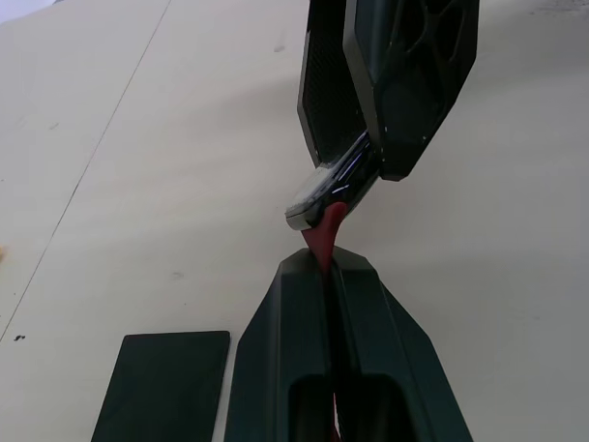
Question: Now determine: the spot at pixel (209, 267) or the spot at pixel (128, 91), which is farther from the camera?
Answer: spot at pixel (128, 91)

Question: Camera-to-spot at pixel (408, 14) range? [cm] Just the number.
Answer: 7.2

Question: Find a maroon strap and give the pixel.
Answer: (327, 232)

